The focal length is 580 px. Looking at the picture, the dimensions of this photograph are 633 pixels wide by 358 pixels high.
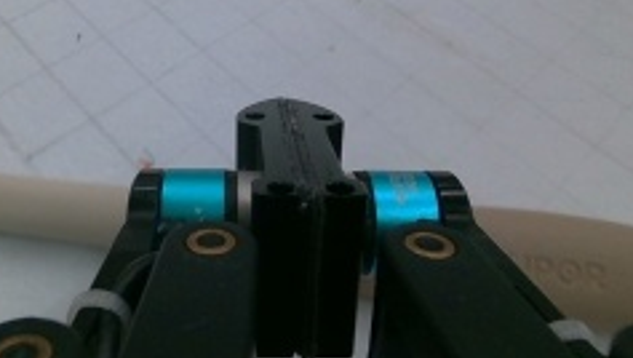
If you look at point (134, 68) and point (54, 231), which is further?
point (134, 68)

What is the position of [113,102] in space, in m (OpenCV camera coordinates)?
(-0.055, -0.020, 0.151)

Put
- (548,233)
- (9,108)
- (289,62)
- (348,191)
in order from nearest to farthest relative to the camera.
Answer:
1. (348,191)
2. (548,233)
3. (9,108)
4. (289,62)

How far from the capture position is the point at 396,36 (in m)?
0.181

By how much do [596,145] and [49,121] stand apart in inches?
5.82

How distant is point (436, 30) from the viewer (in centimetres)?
18.5

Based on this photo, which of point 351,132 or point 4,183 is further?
point 351,132

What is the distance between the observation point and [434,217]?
0.079m

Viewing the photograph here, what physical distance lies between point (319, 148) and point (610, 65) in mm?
141

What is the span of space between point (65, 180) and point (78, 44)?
0.052m

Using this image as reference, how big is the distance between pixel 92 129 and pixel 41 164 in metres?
0.016

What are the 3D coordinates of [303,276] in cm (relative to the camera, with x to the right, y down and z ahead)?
(-0.2, 1.2, 7.4)

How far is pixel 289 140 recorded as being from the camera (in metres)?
0.084

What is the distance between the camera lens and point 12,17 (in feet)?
0.529

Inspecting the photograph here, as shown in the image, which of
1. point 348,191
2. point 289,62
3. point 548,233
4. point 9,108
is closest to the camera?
point 348,191

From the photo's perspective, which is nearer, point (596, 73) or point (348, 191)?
point (348, 191)

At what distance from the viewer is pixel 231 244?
6.5 cm

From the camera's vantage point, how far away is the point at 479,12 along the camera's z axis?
0.193 metres

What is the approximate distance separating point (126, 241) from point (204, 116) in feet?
0.283

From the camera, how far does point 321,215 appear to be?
7.2cm

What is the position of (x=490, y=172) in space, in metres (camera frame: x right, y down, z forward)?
(0.044, -0.002, 0.159)

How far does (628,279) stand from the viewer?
0.115 meters
